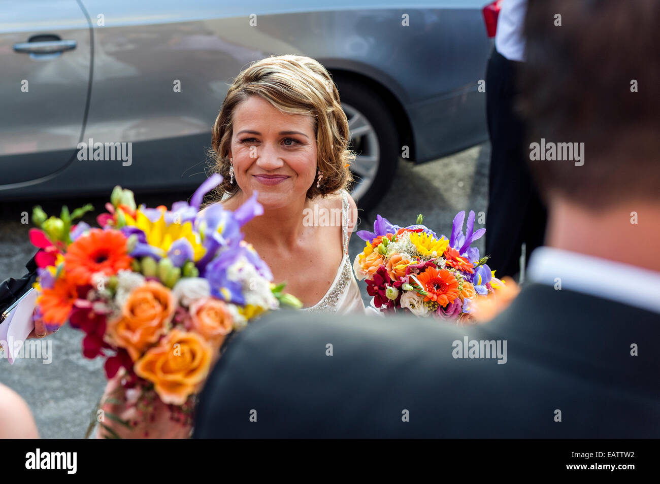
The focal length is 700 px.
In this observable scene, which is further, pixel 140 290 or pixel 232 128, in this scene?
pixel 232 128

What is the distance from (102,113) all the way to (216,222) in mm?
2651

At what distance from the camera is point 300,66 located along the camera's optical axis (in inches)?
97.8

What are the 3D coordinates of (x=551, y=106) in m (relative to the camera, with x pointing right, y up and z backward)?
(0.24, 0.15, -0.76)

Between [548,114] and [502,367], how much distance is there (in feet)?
0.93

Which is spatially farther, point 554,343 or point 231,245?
point 231,245

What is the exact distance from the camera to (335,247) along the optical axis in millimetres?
2760

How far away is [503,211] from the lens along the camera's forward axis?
324cm

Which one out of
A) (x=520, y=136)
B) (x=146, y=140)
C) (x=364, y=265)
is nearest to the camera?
(x=364, y=265)

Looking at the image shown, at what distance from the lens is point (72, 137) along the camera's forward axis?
12.0 feet

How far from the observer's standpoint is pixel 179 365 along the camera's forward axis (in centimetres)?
110

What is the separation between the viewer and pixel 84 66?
3570 millimetres

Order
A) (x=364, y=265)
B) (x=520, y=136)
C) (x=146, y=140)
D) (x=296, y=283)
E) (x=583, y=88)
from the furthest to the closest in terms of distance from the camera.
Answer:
(x=146, y=140) → (x=520, y=136) → (x=296, y=283) → (x=364, y=265) → (x=583, y=88)

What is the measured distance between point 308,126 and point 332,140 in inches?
5.9

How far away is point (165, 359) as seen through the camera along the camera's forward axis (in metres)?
1.11

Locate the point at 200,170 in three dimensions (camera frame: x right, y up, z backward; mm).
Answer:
(-728, 401, -3906)

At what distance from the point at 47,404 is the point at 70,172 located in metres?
1.35

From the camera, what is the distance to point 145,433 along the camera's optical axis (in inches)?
46.2

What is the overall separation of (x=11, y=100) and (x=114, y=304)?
2861mm

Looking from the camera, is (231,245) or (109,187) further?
(109,187)

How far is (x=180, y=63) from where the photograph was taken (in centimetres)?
364

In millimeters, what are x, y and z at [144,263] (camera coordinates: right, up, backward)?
(-310, -36, -1164)

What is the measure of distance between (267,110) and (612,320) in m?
1.77
